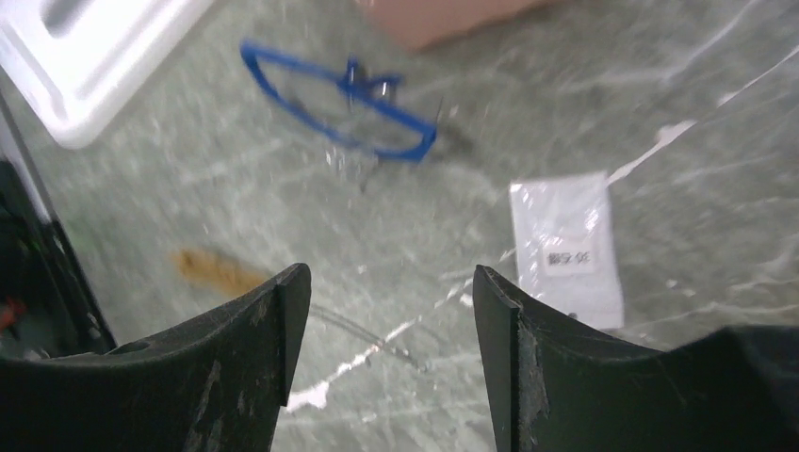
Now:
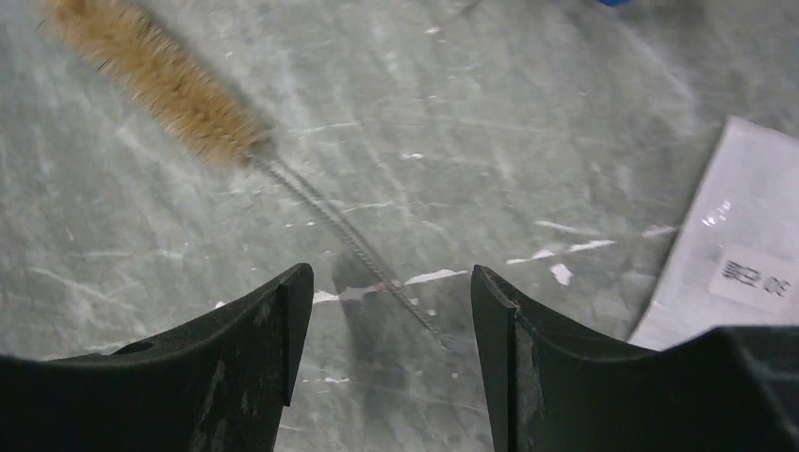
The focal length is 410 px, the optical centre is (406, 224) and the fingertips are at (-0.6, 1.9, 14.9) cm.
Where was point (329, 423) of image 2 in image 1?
[375, 450]
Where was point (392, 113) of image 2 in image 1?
[345, 252]
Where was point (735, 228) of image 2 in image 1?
[543, 236]
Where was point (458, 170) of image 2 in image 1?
[388, 267]
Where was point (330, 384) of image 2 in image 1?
[366, 423]
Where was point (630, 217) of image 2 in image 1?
[488, 253]
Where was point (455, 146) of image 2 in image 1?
[382, 255]
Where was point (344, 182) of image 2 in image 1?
[334, 297]
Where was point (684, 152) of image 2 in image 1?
[497, 208]
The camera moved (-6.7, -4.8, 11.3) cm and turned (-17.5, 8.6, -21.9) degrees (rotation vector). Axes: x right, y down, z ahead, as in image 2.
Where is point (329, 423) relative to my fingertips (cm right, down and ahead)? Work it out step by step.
In image 1: (375, 450)
Lens distortion: small
With the camera's turn undone = (375, 450) rotated by (17.5, -8.6, 21.9) degrees = (265, 278)
Disparity in y = 278 − 423 = -145 px
Pixels from centre = 278 − 224 = 54 px
Depth = (focal length × move down − pixels from centre × move ahead) ÷ disparity = (410 × (-4.8) − 54 × 11.3) ÷ (-145) = (-1968 − 610.2) ÷ (-145) = -2578.2 ÷ (-145) = 17.8 cm
Right of the camera = (x − centre x) × depth ÷ focal length = (329 − 406) × 17.8 ÷ 410 = -3.3 cm
Down from the camera = (y − centre y) × depth ÷ focal length = (423 − 224) × 17.8 ÷ 410 = 8.6 cm
Offset = (right, down, depth) − fingertips = (-3.3, 8.6, 17.8) − (-0.6, 1.9, 14.9) = (-2.7, 6.7, 2.9) cm
Between the fingers? no
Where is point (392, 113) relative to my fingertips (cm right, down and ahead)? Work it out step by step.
In image 1: (345, 252)
Lens distortion: small
With the camera's turn undone = (345, 252) rotated by (17.5, -8.6, 21.9) degrees = (296, 87)
Disparity in x = 296 − 392 = -96 px
Pixels from centre = 296 − 406 = -110 px
Depth = (focal length × move right − pixels from centre × move ahead) ÷ disparity = (410 × (-6.7) − (-110) × 11.3) ÷ (-96) = (-2747 − (-1243)) ÷ (-96) = -1504 ÷ (-96) = 15.7 cm
Right of the camera = (x − centre x) × depth ÷ focal length = (392 − 406) × 15.7 ÷ 410 = -0.5 cm
Down from the camera = (y − centre y) × depth ÷ focal length = (113 − 224) × 15.7 ÷ 410 = -4.3 cm
Offset = (right, down, depth) − fingertips = (-0.5, -4.3, 15.7) − (-0.6, 1.9, 14.9) = (0.1, -6.2, 0.8) cm
Between the fingers? no
